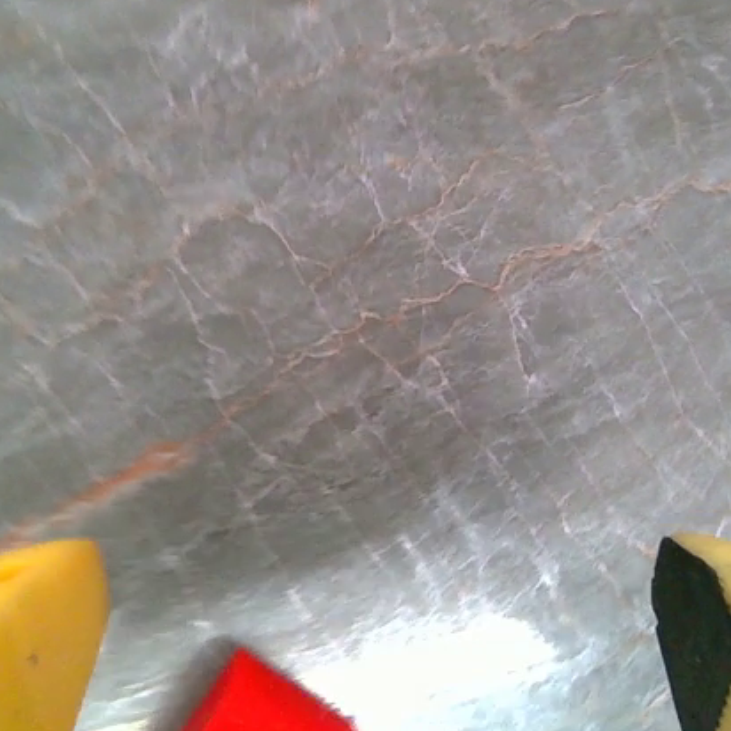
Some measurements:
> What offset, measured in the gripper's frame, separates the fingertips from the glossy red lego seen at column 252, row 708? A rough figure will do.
2 cm left; 6 cm down; 2 cm forward
